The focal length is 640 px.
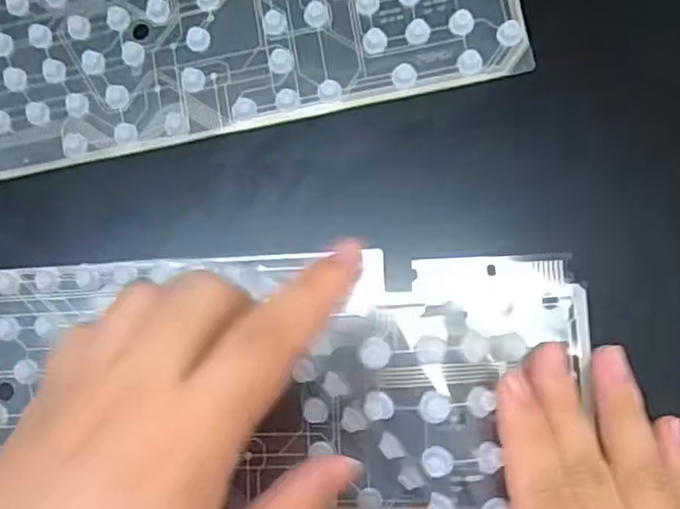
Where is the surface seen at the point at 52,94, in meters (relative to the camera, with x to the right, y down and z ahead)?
(-0.134, -0.072, 0.312)

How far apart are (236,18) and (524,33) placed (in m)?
0.129

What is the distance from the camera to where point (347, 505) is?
0.815 feet

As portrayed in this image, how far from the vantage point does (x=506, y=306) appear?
25.8 centimetres

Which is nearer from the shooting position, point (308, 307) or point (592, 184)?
point (308, 307)

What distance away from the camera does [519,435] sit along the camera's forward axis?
0.207 meters

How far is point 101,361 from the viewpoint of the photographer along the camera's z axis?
0.614 feet

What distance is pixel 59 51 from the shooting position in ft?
1.046

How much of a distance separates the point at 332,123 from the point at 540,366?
14.0cm

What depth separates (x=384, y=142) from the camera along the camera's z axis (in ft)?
0.961

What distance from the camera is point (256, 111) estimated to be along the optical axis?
29.9 cm

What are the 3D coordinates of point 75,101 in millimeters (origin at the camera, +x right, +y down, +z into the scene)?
(-122, -69, 309)

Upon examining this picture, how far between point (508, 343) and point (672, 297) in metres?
0.088

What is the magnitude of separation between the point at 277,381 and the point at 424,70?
0.569ft

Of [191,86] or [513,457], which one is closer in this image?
[513,457]

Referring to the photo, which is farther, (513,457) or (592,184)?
(592,184)

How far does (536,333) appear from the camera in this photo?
0.253 meters

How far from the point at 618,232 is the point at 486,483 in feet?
0.421

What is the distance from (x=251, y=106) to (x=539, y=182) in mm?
130

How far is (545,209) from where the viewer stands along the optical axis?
28.5cm

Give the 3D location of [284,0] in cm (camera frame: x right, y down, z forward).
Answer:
(-2.5, -11.3, 31.4)
